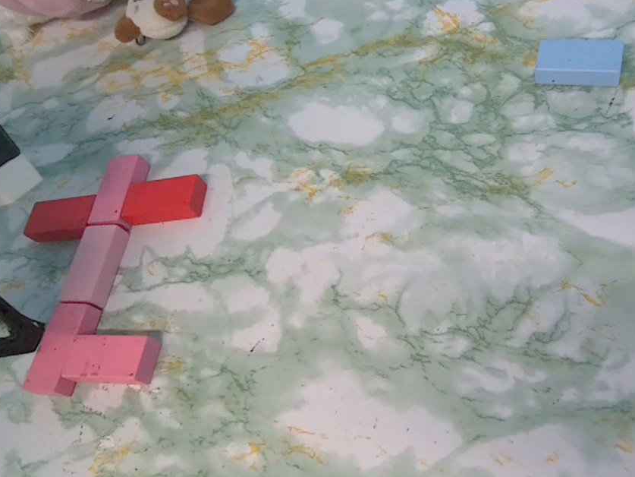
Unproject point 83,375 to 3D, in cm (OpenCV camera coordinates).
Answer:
(-15.1, 8.7, 37.4)

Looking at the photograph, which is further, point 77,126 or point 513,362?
point 77,126

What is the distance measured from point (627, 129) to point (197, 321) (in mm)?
322

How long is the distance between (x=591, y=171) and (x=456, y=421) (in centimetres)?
17.9

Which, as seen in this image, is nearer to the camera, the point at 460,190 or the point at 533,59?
the point at 460,190

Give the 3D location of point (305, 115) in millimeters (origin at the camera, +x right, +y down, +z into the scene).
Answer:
(-4, -93, 436)

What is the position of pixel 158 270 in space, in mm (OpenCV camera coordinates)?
(-112, 24, 412)

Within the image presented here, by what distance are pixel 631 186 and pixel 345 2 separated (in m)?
0.307

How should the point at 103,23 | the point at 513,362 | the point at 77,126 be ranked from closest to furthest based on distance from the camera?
the point at 513,362 → the point at 77,126 → the point at 103,23

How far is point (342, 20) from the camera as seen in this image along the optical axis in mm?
478

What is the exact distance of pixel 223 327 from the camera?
365 mm

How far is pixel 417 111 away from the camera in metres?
0.394

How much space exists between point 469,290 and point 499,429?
0.082 metres

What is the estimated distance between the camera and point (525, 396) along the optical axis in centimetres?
26.6

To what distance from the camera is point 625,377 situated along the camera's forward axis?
0.250 m

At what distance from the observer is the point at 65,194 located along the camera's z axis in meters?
0.495

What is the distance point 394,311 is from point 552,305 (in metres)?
0.098

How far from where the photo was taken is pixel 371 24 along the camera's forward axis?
0.462 meters

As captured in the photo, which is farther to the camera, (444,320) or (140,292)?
(140,292)

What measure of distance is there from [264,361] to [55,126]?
1.098 ft

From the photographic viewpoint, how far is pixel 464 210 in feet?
1.106

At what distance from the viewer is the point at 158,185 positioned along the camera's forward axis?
0.437 m

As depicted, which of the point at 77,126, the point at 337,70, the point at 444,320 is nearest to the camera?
the point at 444,320
